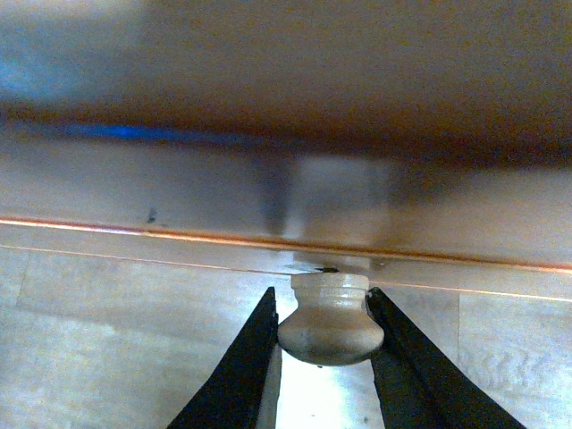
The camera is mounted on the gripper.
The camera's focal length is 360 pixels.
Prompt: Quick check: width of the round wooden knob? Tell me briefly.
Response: Just about 2.0 cm.

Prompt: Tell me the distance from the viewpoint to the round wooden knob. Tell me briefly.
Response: Looks like 8.0 cm.

